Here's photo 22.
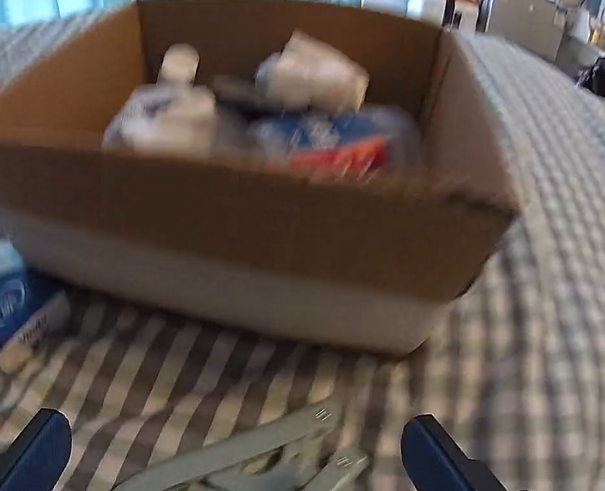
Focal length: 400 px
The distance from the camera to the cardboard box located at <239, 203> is 0.117 meters.
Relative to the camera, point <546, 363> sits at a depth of 0.168 meters.
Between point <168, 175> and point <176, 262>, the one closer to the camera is point <168, 175>.
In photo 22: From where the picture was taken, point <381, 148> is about 0.201 meters away.
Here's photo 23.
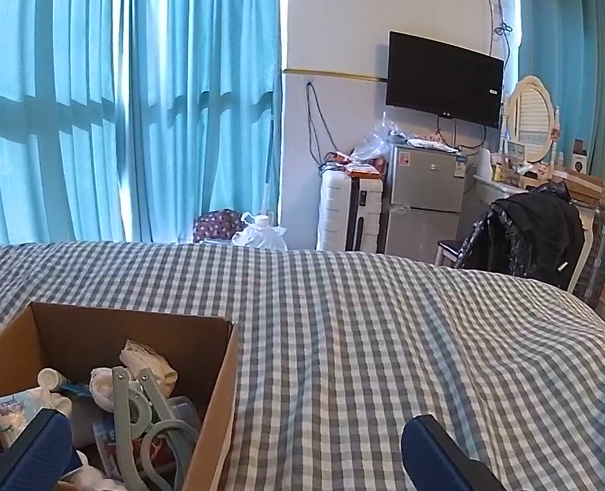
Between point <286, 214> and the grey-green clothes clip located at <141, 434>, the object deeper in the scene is point <286, 214>.
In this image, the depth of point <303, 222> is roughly 2.361 meters.
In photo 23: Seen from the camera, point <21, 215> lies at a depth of 1.173 meters.
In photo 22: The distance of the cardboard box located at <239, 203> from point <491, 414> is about 0.142 meters.
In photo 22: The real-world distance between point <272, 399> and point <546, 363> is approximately 0.139 meters.
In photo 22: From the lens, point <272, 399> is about 0.166 meters away.
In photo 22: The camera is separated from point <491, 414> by 0.155 meters.
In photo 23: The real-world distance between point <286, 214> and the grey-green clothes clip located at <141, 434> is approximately 2.118 meters.
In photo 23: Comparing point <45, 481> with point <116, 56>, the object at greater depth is point <116, 56>.
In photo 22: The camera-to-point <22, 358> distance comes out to 0.157 meters.
